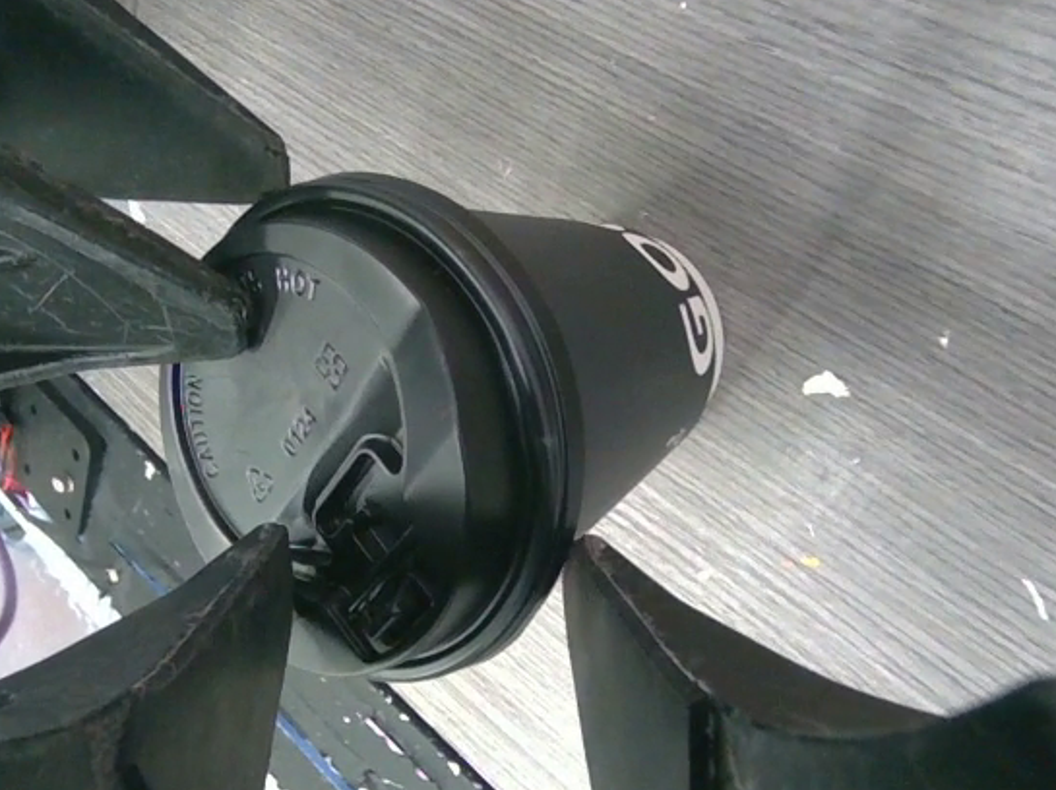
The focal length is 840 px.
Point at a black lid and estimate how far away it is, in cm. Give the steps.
Position in the image: (343, 436)
Edges: (305, 206), (389, 677)
Span in pixels = √((389 − 305)² + (677 − 206)²) = 478 px
Physical span ≈ 7.8 cm
Depth = focal length × physical span / span in pixels = 840 × 7.8 / 478 = 13.7 cm
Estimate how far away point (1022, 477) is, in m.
0.181
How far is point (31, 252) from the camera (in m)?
0.126
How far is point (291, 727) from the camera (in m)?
0.375
